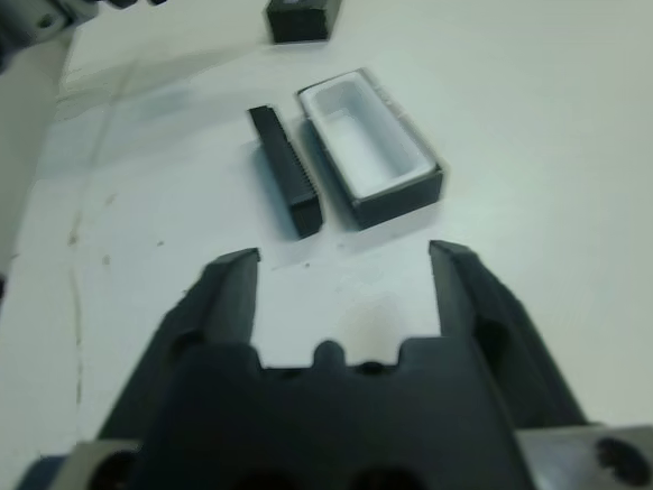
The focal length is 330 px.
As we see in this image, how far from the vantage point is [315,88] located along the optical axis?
221 millimetres

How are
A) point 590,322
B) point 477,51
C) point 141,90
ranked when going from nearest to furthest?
point 590,322, point 477,51, point 141,90

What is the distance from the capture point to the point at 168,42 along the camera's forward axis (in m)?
0.340

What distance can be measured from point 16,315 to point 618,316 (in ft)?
0.984

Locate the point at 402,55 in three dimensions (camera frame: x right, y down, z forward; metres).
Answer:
(0.060, -0.148, 0.268)

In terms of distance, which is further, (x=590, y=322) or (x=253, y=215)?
(x=253, y=215)

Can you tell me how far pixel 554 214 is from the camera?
0.545 feet

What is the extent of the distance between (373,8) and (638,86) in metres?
0.224

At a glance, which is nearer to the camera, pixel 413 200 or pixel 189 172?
pixel 413 200

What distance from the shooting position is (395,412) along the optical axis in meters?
0.048

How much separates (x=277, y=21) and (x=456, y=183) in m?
0.215

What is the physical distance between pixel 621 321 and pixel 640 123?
0.442 ft

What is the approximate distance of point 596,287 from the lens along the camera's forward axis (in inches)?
5.56

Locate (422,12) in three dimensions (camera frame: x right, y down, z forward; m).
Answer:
(0.084, -0.203, 0.300)

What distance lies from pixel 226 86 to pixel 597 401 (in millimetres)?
309

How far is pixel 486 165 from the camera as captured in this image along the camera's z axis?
19.2cm

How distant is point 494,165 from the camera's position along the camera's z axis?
19.1 cm

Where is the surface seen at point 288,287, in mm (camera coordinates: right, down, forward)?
(-19, 22, 168)

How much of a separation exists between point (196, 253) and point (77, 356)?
0.075 metres

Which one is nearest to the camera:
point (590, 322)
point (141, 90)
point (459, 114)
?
point (590, 322)

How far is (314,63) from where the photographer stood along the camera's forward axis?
0.919 feet

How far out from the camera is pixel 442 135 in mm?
212

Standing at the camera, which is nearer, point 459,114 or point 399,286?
point 399,286
